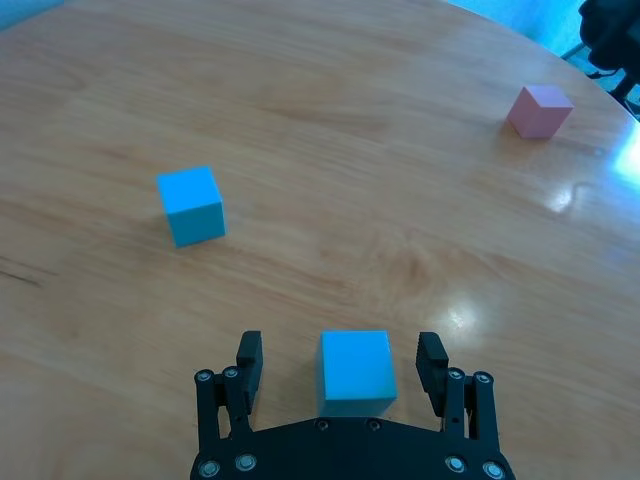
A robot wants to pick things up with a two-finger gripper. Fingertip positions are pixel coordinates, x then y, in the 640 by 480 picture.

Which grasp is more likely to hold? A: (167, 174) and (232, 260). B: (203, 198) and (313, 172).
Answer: A

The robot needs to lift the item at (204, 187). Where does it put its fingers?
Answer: [[148, 226], [237, 205]]

